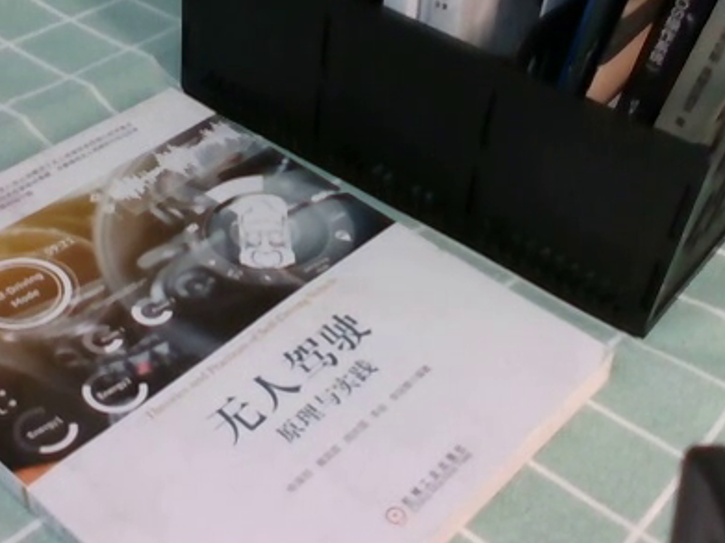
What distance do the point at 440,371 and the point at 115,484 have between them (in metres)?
0.12

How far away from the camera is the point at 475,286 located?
0.44m

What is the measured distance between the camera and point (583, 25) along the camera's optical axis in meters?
0.42

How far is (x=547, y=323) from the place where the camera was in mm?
431

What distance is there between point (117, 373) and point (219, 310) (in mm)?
48

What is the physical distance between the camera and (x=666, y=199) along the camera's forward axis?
0.41 m

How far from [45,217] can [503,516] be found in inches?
8.51

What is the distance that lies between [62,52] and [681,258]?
32.3 cm

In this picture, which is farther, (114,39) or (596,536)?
(114,39)

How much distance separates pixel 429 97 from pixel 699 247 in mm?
126

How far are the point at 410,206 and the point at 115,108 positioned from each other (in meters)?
0.16

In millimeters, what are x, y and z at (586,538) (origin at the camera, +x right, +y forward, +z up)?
(73, 376, -87)

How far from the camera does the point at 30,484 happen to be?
13.97 inches

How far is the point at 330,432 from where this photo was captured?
38.2 centimetres

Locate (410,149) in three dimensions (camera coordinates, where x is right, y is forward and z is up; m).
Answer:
(0.020, 0.469, 0.051)

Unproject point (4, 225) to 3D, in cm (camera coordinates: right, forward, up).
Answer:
(-14.5, 44.7, 1.9)

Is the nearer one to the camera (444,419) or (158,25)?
(444,419)

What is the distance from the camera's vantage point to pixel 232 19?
491 millimetres

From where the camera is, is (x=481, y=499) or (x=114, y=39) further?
(x=114, y=39)

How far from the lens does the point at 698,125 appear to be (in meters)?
0.48

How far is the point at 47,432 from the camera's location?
370 millimetres
